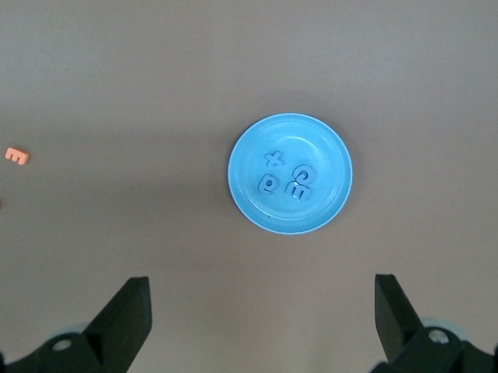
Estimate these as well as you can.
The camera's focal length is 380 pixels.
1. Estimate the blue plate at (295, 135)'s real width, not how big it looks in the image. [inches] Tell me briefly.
Side to side, the width of the blue plate at (295, 135) is about 7.8 inches.
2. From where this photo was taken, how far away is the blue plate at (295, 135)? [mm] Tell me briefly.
From the lens, the blue plate at (295, 135) is about 617 millimetres away.
